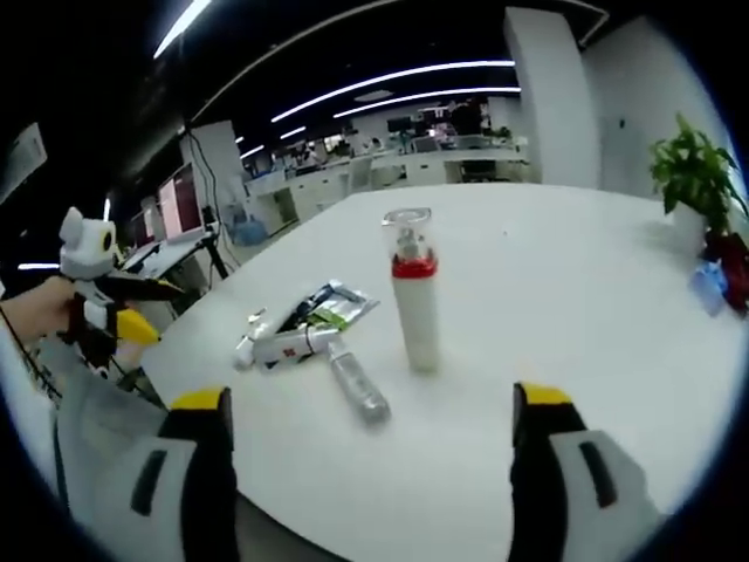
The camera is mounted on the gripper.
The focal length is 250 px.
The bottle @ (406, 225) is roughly 3.5 cm across.
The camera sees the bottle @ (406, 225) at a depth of 18.3 cm.
